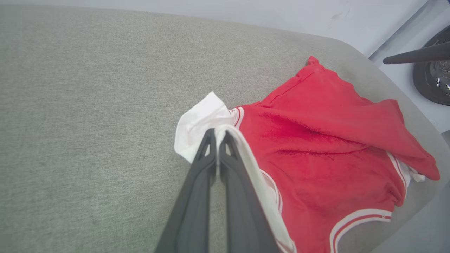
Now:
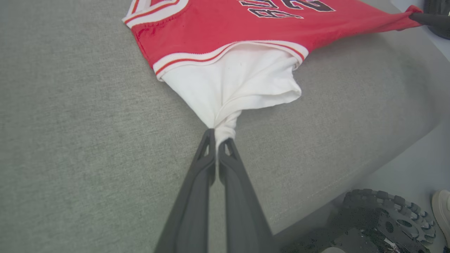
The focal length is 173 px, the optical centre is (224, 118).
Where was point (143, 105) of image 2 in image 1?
[124, 187]
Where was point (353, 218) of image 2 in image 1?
out of view
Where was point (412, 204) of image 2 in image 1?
out of view
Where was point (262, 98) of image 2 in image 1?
hidden
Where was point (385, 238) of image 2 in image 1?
out of view
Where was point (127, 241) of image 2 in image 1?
out of view
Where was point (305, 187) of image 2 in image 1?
out of view
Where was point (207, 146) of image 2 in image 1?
on the gripper
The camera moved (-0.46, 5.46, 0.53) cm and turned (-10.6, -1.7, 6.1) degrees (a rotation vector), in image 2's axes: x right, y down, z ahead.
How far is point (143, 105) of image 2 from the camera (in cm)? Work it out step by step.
Same point in image 1: (124, 187)
Lens distortion: small
Corrected for the turn = (124, 187) rotated by (10.6, 1.7, -6.1) degrees = (142, 160)
Disparity in y = 160 - 105 = 55 px
Pixels from centre = 160 - 118 = 42 px
Depth = (focal length * move down - pixels from centre * move ahead) / disparity = (173 * 5.46 - 42 * 0.53) / 55 = (944.58 - 22.26) / 55 = 922.32 / 55 = 16.8 cm
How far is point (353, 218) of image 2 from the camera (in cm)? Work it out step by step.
Same point in image 1: out of view, so can't triangulate
Depth by eye ≈ 44.0 cm
